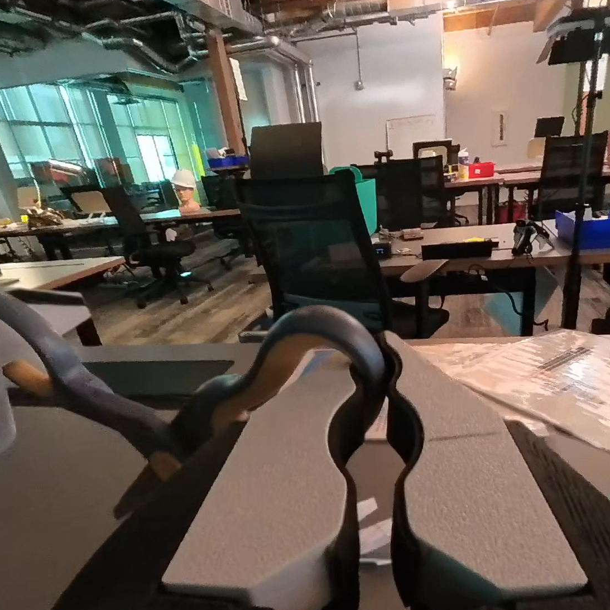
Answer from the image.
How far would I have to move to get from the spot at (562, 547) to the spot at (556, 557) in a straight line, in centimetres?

0.2 centimetres

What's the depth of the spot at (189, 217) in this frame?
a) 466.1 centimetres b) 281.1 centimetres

a)

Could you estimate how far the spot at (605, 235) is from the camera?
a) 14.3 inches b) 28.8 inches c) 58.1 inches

c)

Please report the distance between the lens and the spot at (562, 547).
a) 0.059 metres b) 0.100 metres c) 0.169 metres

a)

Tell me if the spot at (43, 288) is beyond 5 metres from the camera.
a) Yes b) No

b)

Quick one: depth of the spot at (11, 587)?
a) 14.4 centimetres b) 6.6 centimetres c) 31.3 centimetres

c)

